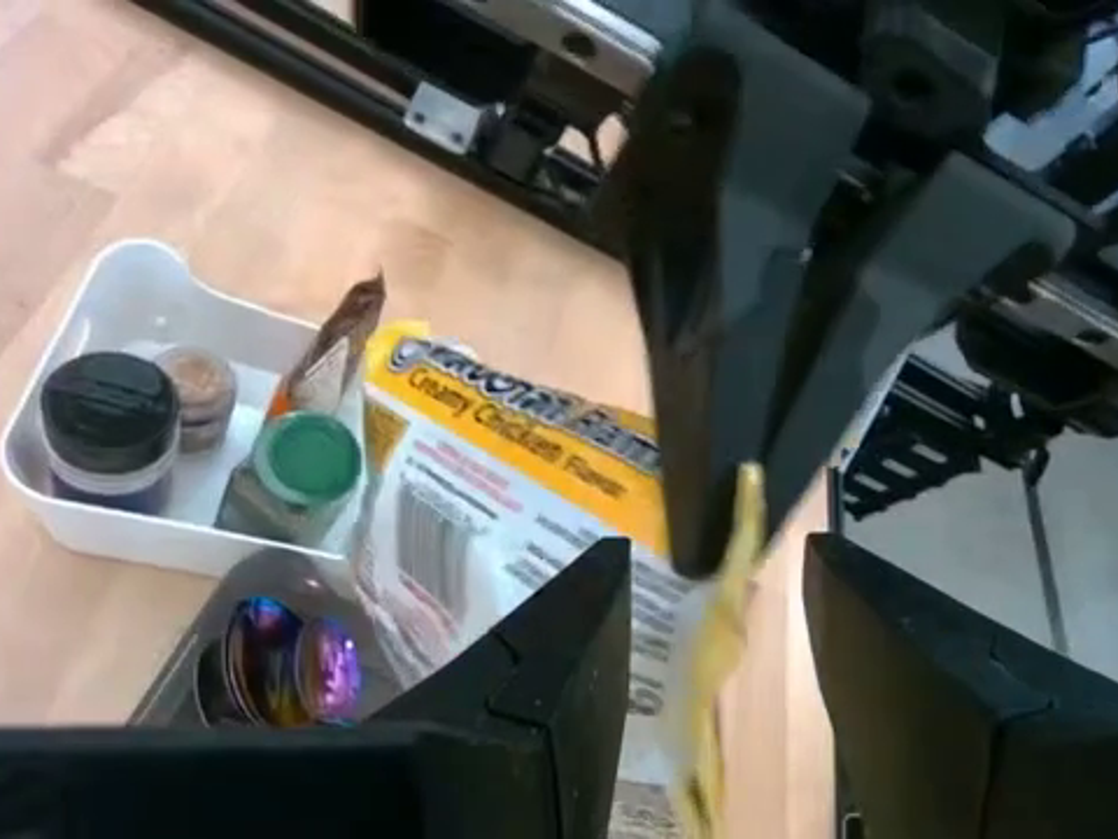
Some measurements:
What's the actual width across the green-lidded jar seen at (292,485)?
roughly 4 centimetres
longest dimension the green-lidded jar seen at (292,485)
Roughly 6 centimetres at its longest.
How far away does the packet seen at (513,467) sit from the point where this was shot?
15 centimetres from the camera.
